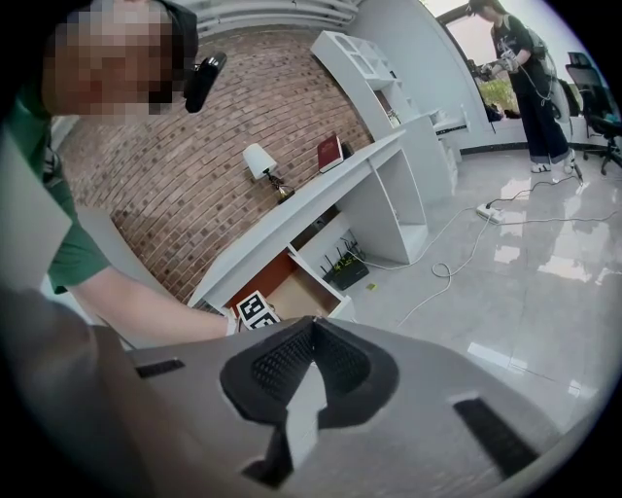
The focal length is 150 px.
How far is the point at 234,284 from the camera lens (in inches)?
16.17

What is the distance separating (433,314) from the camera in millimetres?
551

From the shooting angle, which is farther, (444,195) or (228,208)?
(444,195)

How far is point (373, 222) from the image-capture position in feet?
2.842

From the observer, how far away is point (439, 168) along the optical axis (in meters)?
0.923

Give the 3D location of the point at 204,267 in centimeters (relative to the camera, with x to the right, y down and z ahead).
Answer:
(-69.8, 14.7, 80.6)

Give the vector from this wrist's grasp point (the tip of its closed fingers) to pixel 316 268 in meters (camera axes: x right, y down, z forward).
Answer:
(0.027, 0.128, 0.993)

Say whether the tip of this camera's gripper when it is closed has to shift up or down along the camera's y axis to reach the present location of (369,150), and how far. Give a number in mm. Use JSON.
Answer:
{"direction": "up", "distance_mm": 507}

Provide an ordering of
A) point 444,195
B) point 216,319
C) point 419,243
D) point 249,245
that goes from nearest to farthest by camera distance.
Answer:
point 216,319
point 249,245
point 419,243
point 444,195

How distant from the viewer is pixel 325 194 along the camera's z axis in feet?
1.681

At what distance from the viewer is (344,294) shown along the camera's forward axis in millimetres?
1001

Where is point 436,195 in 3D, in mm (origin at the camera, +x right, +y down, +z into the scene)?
(1152, -459, 1096)

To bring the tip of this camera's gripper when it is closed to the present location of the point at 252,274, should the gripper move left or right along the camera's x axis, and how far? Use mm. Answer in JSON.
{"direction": "left", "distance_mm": 186}

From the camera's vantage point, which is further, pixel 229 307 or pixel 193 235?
pixel 193 235

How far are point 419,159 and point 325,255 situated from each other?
118.6 cm

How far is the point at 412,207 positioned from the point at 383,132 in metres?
0.799

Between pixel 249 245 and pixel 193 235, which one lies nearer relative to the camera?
pixel 249 245

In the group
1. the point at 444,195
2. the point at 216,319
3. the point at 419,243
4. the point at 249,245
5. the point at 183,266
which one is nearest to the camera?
the point at 216,319

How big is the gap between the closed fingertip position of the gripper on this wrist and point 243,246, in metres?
0.456

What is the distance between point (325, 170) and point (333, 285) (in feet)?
2.711

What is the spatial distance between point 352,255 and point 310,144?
0.955 m

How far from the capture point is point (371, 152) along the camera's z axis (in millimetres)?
531

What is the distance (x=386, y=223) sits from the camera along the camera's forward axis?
783mm

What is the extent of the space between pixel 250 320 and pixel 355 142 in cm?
155.2

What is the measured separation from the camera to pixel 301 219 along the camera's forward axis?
48.7cm

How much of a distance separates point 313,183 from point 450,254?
0.926m

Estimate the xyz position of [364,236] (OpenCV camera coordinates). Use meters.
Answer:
(0.381, -0.061, 1.054)
